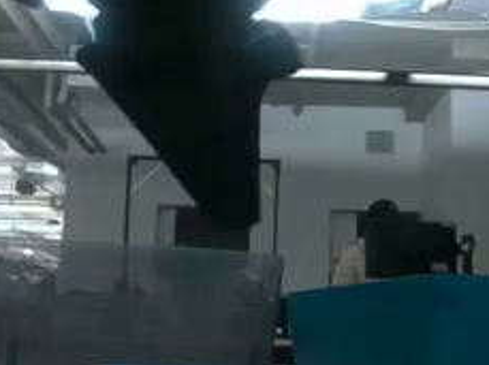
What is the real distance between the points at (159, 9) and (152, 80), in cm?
2.8
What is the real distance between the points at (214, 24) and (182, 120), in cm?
3.6
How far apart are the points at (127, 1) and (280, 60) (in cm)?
8.5
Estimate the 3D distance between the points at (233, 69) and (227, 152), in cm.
5.5
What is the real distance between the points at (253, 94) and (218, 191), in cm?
5.5
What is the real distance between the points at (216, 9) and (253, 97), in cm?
6.3
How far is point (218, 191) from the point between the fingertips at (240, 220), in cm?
2.0
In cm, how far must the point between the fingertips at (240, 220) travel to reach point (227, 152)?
3.1
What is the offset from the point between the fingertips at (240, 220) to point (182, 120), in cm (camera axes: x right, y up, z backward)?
-2.0, 3.5, 1.9
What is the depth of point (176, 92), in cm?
25.2
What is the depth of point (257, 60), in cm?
28.6
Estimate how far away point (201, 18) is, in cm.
23.1
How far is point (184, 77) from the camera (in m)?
0.251
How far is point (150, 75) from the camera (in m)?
0.252
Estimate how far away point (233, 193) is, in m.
0.255
